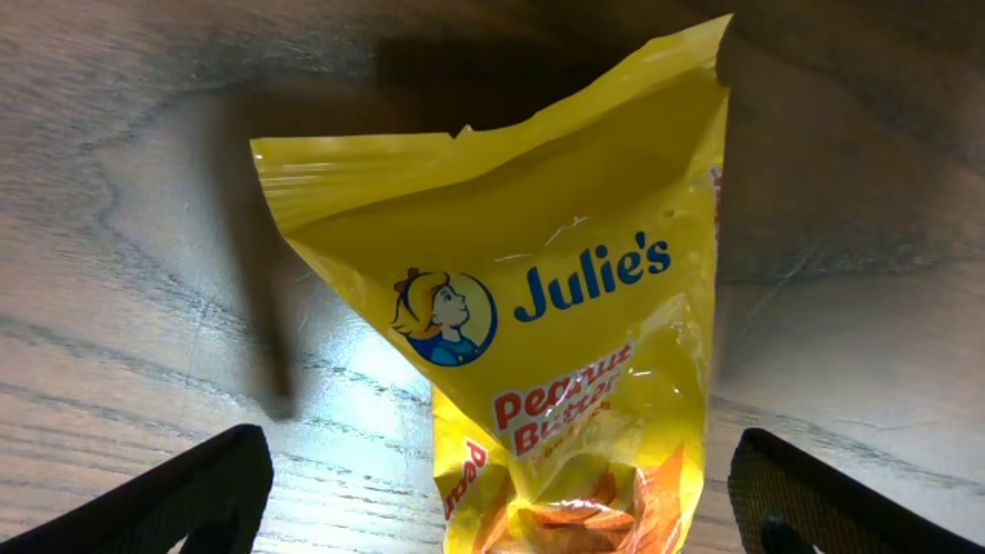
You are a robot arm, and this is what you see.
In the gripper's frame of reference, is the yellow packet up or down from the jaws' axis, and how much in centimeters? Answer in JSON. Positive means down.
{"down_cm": -4.7}
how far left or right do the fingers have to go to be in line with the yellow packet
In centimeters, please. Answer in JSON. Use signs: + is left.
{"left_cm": -0.3}
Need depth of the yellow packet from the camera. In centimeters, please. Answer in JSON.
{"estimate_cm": 6.7}
